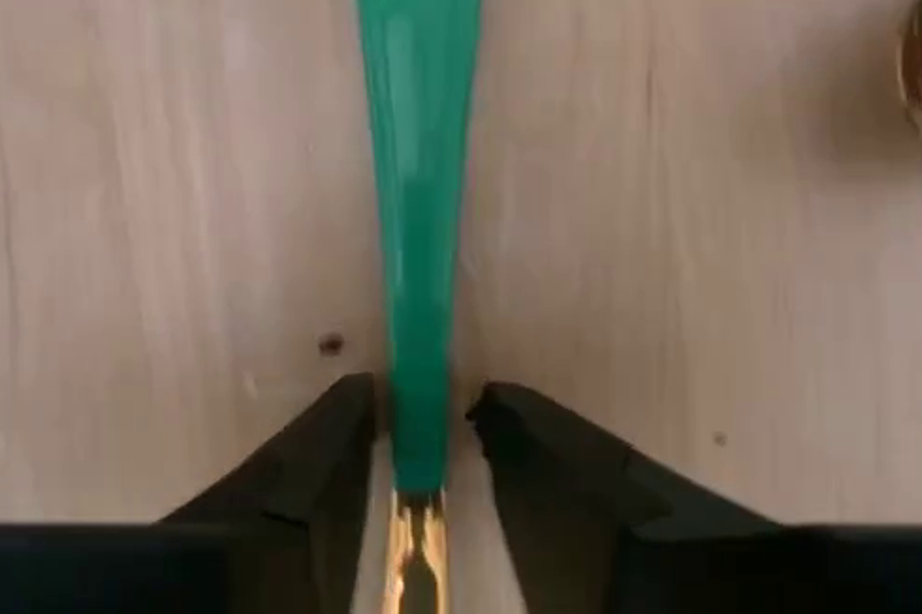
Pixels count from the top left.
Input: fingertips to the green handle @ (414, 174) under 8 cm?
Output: yes
